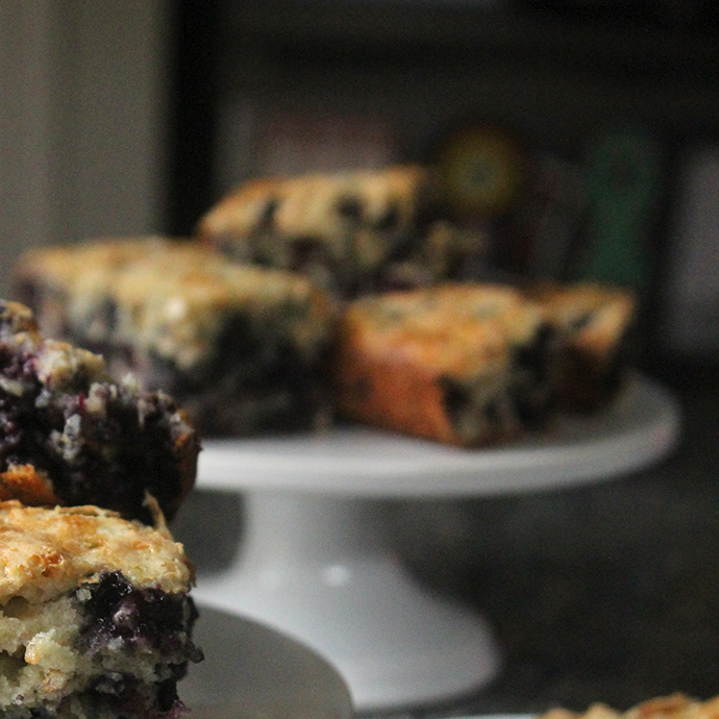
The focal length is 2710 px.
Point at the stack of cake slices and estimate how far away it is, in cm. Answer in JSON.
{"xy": [333, 317], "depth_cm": 73.1}
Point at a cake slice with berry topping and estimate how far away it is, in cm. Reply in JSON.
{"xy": [7, 640], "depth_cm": 48.9}
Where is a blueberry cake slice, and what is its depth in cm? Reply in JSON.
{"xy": [5, 417], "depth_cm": 52.9}
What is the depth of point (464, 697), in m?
0.728
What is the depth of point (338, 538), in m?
0.764
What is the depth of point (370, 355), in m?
0.717
